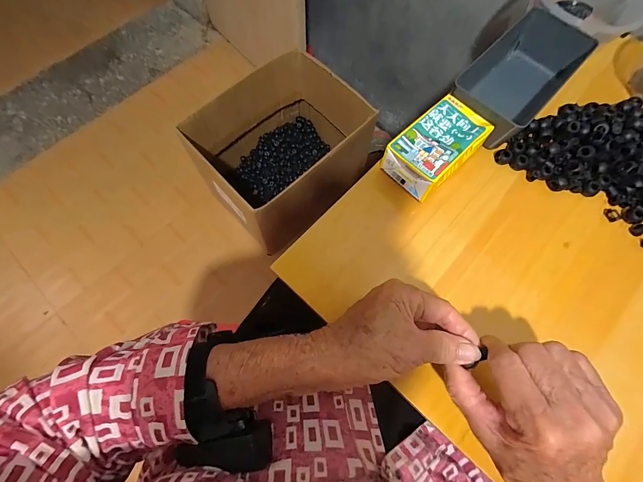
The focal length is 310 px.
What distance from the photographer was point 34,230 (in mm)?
887

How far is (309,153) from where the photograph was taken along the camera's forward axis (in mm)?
913

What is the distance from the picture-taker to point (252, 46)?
1.040m

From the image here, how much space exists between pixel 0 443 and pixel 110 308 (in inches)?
27.22

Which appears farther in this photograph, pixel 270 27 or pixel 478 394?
pixel 270 27

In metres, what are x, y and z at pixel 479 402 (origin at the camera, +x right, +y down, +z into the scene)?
(0.115, 0.118, 0.226)

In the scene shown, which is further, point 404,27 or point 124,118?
point 124,118

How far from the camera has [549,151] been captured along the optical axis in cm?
34.5

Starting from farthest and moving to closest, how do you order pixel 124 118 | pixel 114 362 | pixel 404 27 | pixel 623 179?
pixel 124 118, pixel 404 27, pixel 623 179, pixel 114 362

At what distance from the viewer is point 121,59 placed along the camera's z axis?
1.125 m

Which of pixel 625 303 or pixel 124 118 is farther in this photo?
pixel 124 118

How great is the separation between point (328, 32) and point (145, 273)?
33.52 inches

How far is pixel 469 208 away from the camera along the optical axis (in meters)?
0.344

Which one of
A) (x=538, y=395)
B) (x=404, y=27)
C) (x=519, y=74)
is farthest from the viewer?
(x=404, y=27)

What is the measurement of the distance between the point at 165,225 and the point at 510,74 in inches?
33.41

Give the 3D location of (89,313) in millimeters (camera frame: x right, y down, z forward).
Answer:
(-579, 182, 773)

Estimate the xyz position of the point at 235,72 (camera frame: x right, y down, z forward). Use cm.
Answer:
(-30.9, -60.5, 111.2)

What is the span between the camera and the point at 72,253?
835 millimetres

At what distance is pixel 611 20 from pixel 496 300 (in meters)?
0.463

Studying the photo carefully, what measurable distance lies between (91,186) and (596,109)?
1135 millimetres

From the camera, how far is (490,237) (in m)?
0.333

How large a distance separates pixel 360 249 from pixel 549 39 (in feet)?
1.272

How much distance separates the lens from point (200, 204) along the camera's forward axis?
2.923ft
